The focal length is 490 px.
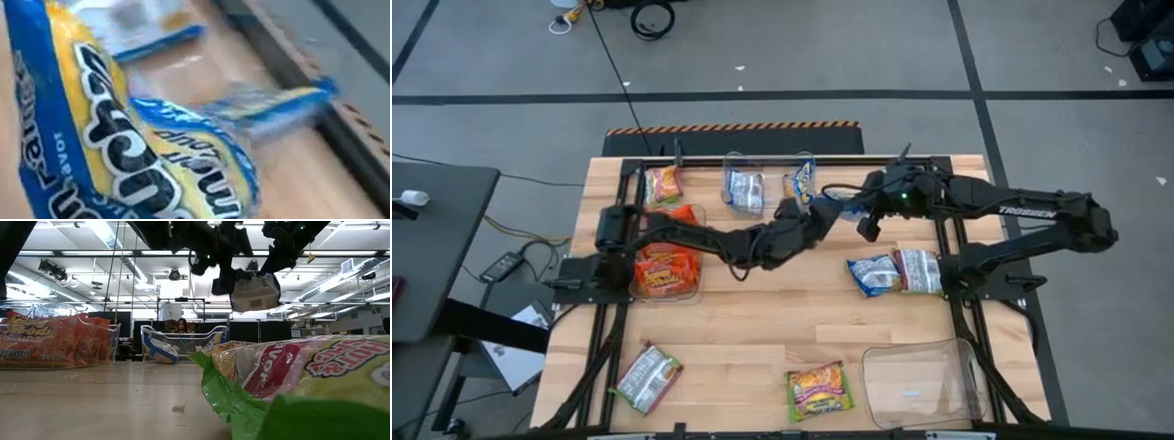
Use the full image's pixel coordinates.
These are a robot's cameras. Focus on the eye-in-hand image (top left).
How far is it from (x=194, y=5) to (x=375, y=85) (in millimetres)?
1298

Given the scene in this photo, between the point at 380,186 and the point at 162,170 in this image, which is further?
the point at 380,186

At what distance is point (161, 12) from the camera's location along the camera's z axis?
425mm

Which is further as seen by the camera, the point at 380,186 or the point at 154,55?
the point at 154,55

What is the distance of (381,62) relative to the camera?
1.719 metres

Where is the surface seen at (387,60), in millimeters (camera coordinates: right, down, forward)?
(660, -162, 1728)

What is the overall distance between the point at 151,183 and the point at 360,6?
1.910 m

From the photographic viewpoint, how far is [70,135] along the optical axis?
0.341 feet

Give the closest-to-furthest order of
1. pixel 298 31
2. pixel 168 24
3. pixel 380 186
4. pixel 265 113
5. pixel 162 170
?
pixel 162 170 → pixel 265 113 → pixel 380 186 → pixel 168 24 → pixel 298 31

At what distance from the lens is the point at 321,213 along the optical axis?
384 millimetres

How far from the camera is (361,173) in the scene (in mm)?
404

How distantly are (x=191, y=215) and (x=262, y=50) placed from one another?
384 mm

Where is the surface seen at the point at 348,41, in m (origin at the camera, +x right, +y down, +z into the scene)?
(0.531, -0.232, 1.751)

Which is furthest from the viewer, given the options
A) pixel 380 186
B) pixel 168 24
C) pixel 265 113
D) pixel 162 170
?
pixel 168 24

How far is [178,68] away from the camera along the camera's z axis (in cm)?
44.8

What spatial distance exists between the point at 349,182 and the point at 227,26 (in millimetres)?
190

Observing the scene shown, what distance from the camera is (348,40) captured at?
175.7cm

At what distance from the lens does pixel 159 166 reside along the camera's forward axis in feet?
0.333

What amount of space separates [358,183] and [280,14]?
4.693 feet

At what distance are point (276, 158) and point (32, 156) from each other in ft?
1.049

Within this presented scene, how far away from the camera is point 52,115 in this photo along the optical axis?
0.105 m

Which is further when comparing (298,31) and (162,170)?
(298,31)

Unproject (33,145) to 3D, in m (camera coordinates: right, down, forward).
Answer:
(-0.036, 0.008, 0.107)
